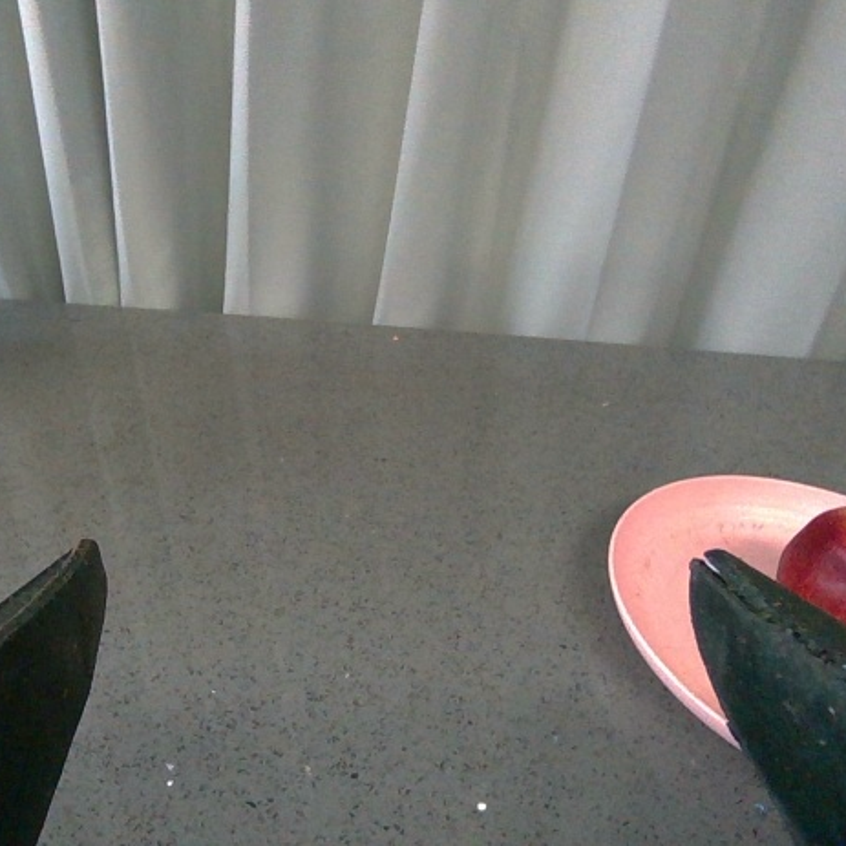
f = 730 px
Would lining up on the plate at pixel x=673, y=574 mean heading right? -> yes
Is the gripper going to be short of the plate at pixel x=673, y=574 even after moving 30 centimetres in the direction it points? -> no
